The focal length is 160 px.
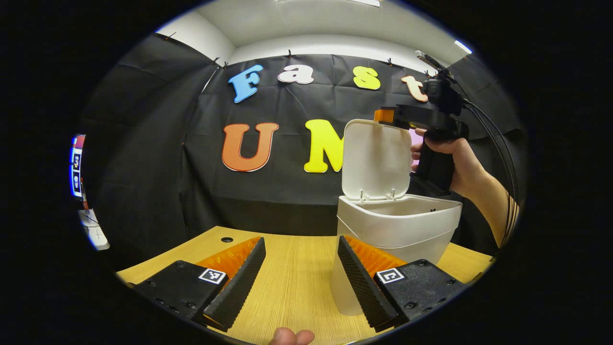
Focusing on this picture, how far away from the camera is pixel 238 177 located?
0.643m

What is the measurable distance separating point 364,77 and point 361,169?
32.95 inches

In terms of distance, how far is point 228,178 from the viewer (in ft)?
2.097

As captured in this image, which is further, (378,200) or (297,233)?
(297,233)

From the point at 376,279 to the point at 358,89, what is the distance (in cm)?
94.3

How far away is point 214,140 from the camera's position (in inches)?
26.11

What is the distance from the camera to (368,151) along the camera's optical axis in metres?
0.295

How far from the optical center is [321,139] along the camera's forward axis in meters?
0.685

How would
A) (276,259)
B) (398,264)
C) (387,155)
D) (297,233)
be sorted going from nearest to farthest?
(398,264) < (387,155) < (276,259) < (297,233)

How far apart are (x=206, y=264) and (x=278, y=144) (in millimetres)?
653

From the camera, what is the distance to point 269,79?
71.9cm

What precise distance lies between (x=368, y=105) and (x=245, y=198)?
82.2 centimetres

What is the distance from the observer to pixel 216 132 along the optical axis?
2.202ft

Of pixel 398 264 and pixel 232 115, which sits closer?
pixel 398 264

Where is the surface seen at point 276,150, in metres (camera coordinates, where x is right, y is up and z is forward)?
(-0.129, 0.130, 0.676)

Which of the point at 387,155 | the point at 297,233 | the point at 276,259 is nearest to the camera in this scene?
the point at 387,155

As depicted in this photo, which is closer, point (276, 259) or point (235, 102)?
point (276, 259)

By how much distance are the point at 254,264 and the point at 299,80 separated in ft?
3.076

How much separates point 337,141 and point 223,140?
561 millimetres

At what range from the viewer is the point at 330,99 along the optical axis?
2.319ft

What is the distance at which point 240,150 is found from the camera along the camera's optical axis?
671 millimetres

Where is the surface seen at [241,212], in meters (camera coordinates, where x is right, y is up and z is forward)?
(-0.283, -0.188, 0.623)

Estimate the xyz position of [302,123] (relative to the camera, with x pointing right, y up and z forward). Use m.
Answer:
(-0.013, 0.282, 0.693)
